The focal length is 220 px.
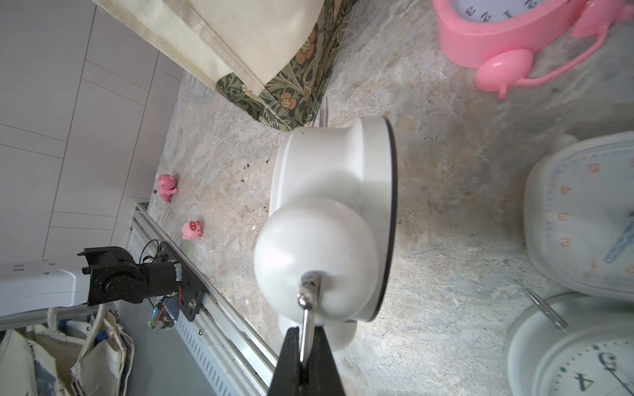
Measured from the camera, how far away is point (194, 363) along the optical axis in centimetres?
40.4

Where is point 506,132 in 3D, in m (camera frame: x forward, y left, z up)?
(0.196, -0.175, 0.062)

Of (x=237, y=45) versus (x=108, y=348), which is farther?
(x=108, y=348)

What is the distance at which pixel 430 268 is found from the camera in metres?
0.218

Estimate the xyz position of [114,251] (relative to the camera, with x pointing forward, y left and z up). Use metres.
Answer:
(0.393, 0.344, -0.073)

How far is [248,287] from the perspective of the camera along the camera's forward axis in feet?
1.175

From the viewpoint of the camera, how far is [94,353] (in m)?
0.523

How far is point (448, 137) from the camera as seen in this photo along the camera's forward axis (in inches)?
8.71

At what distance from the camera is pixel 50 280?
1.017 feet

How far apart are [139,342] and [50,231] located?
1.132ft

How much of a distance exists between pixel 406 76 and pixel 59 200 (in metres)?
0.795

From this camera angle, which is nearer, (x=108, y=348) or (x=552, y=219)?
(x=552, y=219)

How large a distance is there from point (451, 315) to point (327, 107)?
0.873 feet

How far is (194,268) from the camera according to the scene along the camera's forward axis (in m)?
0.448

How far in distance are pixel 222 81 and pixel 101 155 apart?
1.658ft

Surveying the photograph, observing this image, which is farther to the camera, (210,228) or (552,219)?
(210,228)

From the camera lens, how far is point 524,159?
18.7 cm

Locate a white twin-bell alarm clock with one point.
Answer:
[329,212]
